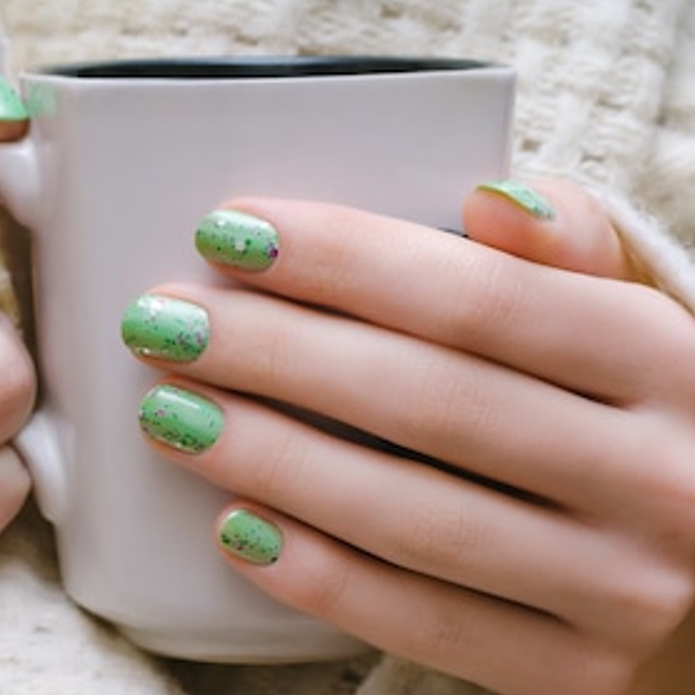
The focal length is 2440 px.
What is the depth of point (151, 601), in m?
0.445
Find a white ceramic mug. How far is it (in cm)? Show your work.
Position in the image: (141, 233)
Opposite edges: (81, 603), (271, 58)
Size in pixels = sqrt((271 - 81)^2 + (603 - 58)^2) = 577 px
Real size ≈ 10.1 cm
Distance = focal length * real size / size in pixels = 2440 * 10.1 / 577 = 42.7 cm
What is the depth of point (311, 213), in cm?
41.7
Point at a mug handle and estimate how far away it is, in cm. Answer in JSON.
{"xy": [26, 211], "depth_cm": 45.0}
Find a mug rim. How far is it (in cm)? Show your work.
Position in the image: (253, 68)
Opposite edges: (23, 73), (488, 63)
Size in pixels = sqrt((488 - 23)^2 + (73 - 63)^2) = 465 px
Real size ≈ 8.5 cm
Distance = focal length * real size / size in pixels = 2440 * 8.5 / 465 = 44.6 cm
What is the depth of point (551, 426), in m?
0.423
